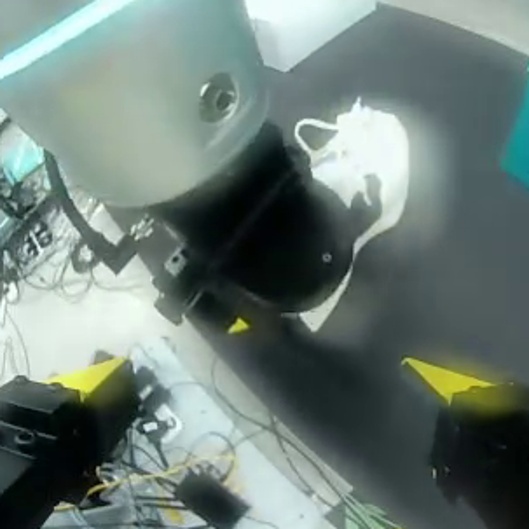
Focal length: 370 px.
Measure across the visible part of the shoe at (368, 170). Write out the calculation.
Actual size ≈ 13.7 cm
Endpoints: (340, 115), (395, 224)
Size in the image = √((395 − 340)² + (224 − 115)²) = 122 px
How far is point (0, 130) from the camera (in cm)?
256.8
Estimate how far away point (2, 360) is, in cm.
136.1
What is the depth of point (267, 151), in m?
0.176
